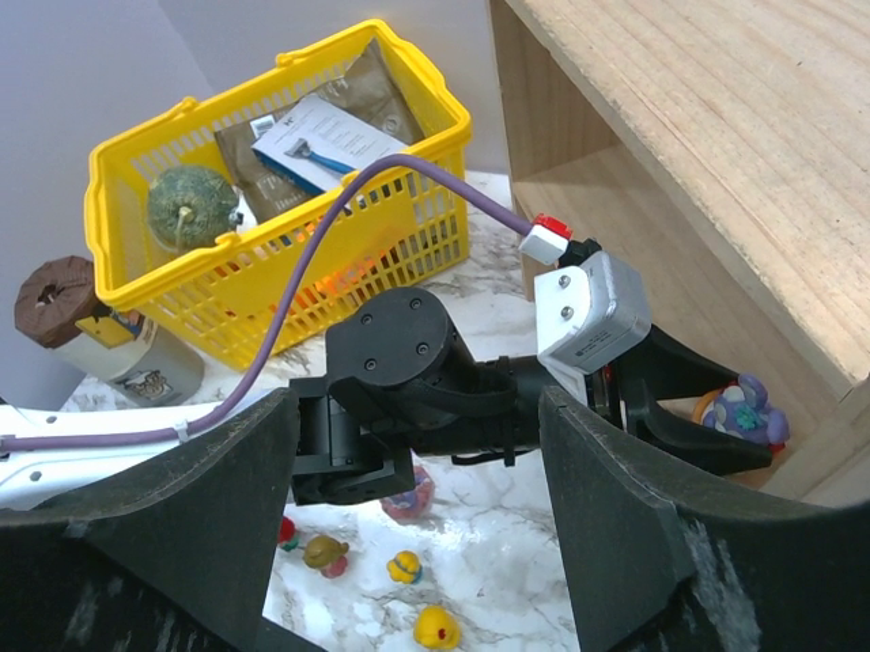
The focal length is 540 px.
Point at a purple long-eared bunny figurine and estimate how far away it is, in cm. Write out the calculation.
Pixel: (741, 413)
Endpoints: (717, 397), (786, 420)
Apparent size = √((786 - 717)² + (420 - 397)²) = 73 px
Actual size ≈ 4.0 cm
Depth = focal length × actual size / apparent size = 540 × 4.0 / 73 = 29.6 cm
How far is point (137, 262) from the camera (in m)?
0.657
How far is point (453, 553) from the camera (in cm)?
57.4
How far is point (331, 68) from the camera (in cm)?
76.8
